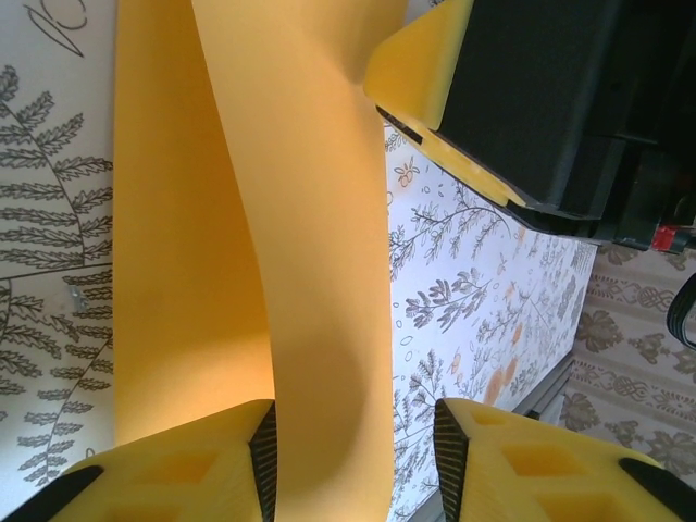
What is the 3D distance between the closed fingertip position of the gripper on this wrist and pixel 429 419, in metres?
0.19

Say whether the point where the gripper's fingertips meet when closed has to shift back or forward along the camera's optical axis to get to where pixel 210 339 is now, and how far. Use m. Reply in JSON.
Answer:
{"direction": "forward", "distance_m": 0.023}

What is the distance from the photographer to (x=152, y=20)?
0.09m

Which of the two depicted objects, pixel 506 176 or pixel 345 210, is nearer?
pixel 506 176

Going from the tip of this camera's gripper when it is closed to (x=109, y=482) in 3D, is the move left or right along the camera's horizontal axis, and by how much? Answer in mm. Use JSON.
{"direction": "left", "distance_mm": 36}

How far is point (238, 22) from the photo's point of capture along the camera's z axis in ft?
0.33

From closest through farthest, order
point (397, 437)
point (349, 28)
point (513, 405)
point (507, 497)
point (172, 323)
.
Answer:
point (507, 497)
point (172, 323)
point (349, 28)
point (397, 437)
point (513, 405)

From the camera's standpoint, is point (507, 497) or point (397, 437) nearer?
point (507, 497)

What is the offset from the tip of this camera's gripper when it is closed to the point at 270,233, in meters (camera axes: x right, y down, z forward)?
(-0.024, -0.042, 0.021)

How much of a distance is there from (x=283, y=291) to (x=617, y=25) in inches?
4.15

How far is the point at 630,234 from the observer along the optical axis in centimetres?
11.2

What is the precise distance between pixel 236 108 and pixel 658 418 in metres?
0.74

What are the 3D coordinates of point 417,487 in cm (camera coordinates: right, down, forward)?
(4.3, 14.8, 27.5)

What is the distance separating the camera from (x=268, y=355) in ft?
0.43

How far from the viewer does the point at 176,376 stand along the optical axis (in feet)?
0.37

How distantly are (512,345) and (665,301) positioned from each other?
373 millimetres

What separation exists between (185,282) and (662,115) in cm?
12.4

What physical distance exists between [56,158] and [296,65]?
6.5cm

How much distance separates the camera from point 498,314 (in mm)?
322

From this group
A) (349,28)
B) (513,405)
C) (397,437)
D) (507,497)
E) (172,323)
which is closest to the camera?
(507,497)

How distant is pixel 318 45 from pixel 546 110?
0.219ft

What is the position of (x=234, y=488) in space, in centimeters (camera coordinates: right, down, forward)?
(-1.7, 3.3, 6.1)

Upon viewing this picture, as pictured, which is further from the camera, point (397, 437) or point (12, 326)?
point (397, 437)

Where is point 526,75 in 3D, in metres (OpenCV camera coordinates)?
(0.044, -0.046, 0.105)

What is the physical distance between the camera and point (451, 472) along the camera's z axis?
0.263ft

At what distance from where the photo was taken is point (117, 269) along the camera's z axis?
0.10 m

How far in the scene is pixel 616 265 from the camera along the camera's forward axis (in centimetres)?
62.8
